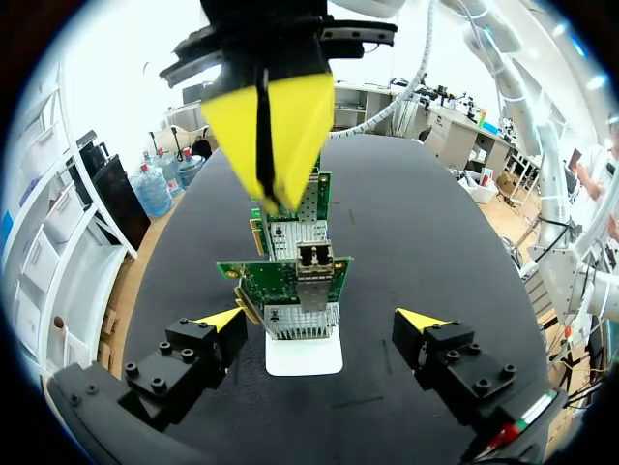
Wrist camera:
Operator: What's the distance from my viewpoint to the surface at x=334, y=244?
Robot: That's 0.294 metres.
Operator: how far is the surface at x=388, y=377 from the surface at x=338, y=110 in real life
Robot: Looks like 2.979 metres.
Operator: what depth is the surface at x=370, y=377 at
Robot: Approximately 0.173 metres.
Operator: Distance of the surface at x=179, y=276 from the lens?
Robot: The camera is 0.241 metres from the surface at x=179, y=276.
Operator: Identify whichever of the surface at x=338, y=110 and the surface at x=345, y=382 lies farther from the camera.
Robot: My answer is the surface at x=338, y=110.
Operator: How far off is the surface at x=345, y=382 from the surface at x=370, y=377?
Robot: The distance is about 0.027 metres.
Operator: Tell me which of the surface at x=388, y=377 and the surface at x=466, y=139 sits nearer to the lens.
Robot: That's the surface at x=388, y=377.
